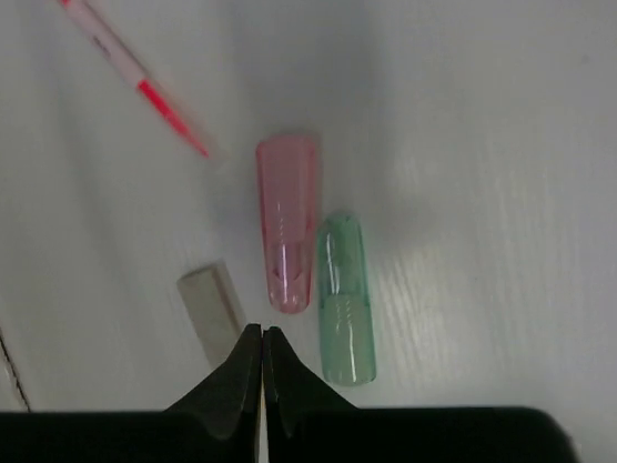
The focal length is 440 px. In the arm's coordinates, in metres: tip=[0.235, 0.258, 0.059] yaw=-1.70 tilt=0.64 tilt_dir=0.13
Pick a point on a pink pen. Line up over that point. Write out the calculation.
Pink pen: pixel (285, 155)
Spot straight below the gripper: (288, 284)
Gap right in the picture ≈ -0.001 m
Gap up in the picture ≈ 0.060 m
Picture right, in the arm's axes = (cos(yaw), sin(yaw)) = (cos(-1.70), sin(-1.70)) = (-0.129, -0.992)
Picture up, in the arm's axes = (-sin(yaw), cos(yaw)) = (0.992, -0.129)
Move = gap right × picture right + gap up × picture up = -0.001 × (-0.129, -0.992) + 0.060 × (0.992, -0.129) = (0.060, -0.007) m
Target = tip + move = (0.235, 0.258) + (0.060, -0.007) = (0.295, 0.251) m
Distance to move = √(0.060² + (-0.007)²) = 0.060 m
Already lined up (within 0.02 m)? 0.060 ≥ 0.02, so no
